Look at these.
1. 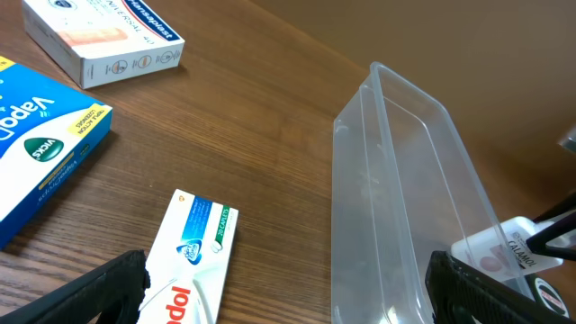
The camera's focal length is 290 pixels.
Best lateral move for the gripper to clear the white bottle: left.
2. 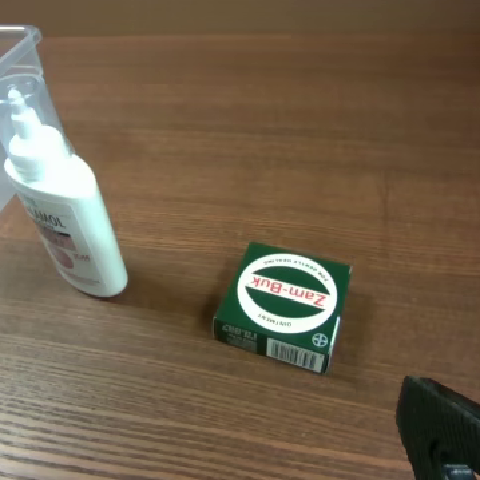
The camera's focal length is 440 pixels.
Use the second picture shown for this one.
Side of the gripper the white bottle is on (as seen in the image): left
